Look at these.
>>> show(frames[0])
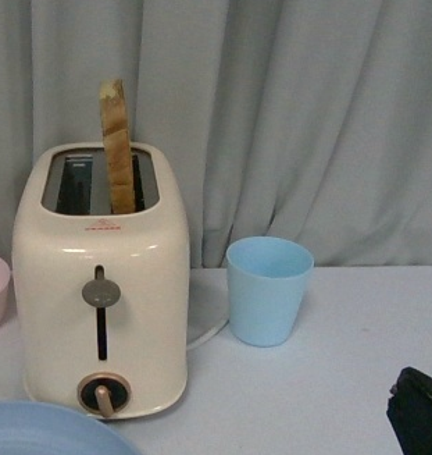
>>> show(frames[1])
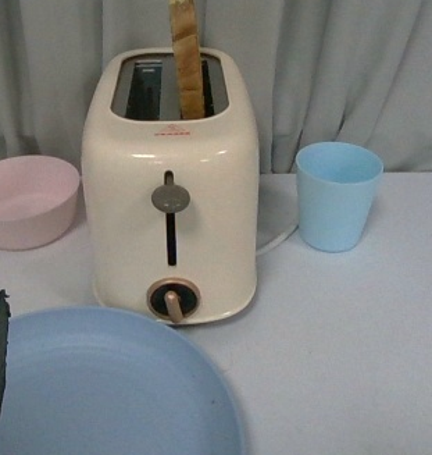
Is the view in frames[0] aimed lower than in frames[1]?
no
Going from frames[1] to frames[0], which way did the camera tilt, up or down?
up
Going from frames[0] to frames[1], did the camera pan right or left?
left
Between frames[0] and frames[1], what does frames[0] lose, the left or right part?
left
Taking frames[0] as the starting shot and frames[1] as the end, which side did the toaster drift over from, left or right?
left
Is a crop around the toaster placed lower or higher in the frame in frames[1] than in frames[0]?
higher
